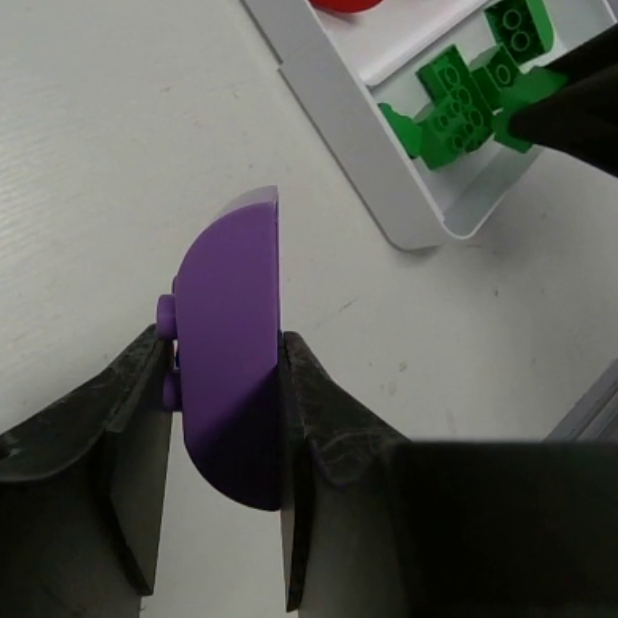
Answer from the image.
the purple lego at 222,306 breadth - 2 cm
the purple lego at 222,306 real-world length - 6 cm
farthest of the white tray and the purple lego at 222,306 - the white tray
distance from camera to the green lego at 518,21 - 43 cm
